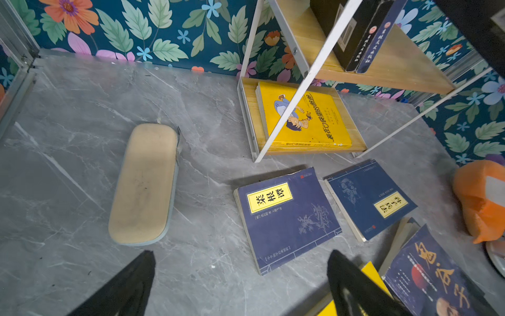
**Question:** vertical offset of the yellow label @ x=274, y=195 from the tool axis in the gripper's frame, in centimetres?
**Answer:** 11.2 centimetres down

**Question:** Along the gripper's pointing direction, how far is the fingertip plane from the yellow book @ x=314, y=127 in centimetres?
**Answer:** 31.6 centimetres

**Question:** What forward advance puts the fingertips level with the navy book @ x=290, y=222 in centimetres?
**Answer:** 17.3 centimetres

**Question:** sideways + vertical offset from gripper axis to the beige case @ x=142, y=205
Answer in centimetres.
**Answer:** 13.0 centimetres left, 6.9 centimetres down

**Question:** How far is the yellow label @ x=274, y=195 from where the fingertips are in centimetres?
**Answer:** 23.7 centimetres

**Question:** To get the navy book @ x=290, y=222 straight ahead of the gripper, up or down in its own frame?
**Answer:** down

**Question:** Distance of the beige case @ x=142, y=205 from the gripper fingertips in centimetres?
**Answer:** 19.3 centimetres

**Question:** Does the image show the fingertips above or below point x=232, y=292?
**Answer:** above

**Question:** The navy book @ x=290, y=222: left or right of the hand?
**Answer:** right

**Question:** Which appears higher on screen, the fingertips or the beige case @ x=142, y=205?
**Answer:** the beige case @ x=142, y=205

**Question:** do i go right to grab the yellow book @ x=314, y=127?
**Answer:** yes

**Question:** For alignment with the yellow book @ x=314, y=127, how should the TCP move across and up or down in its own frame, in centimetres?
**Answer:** 16.6 centimetres right, 2.8 centimetres down

